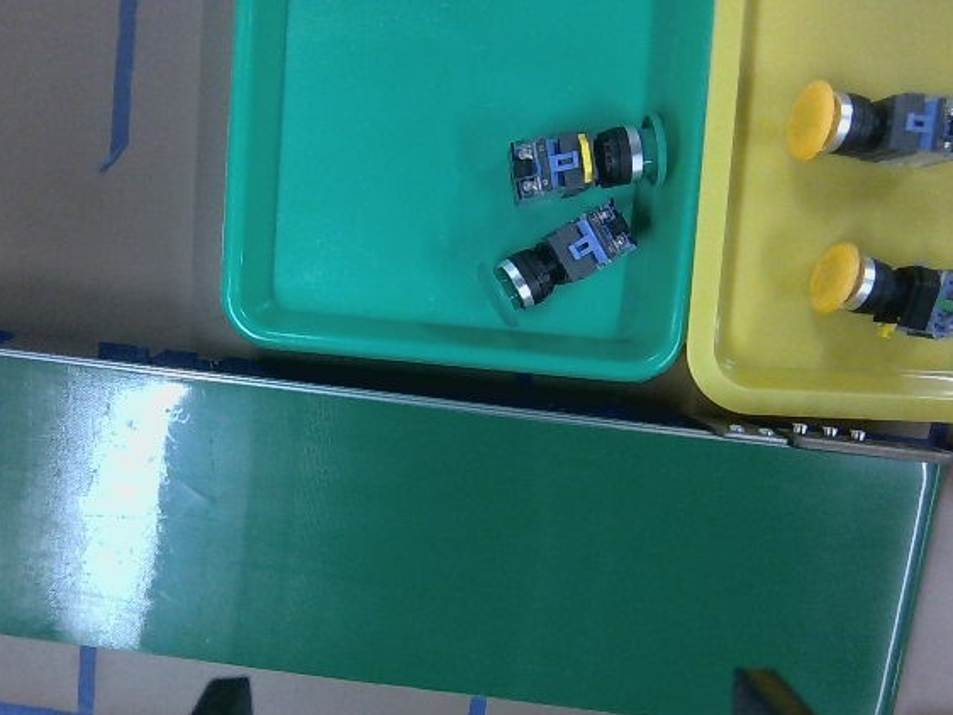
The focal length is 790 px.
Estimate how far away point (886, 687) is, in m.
0.402
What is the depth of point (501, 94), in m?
0.430
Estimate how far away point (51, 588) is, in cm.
41.3
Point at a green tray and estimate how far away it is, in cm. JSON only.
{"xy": [375, 219], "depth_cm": 44.2}
